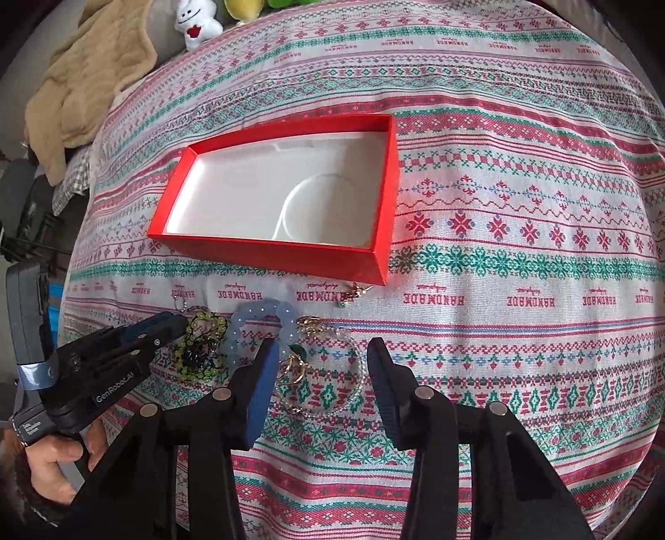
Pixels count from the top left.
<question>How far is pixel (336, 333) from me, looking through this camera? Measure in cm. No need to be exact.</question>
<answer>Around 17 centimetres.</answer>
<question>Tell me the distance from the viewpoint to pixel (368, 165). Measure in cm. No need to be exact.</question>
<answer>Depth: 15 centimetres.</answer>
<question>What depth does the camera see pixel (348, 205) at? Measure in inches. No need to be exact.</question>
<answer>Somewhere near 6 inches.</answer>
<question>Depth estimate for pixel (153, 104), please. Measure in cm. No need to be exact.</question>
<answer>Approximately 34 centimetres.</answer>
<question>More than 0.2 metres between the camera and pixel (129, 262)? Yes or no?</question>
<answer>Yes.</answer>
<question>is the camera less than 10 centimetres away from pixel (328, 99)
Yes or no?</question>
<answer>No.</answer>
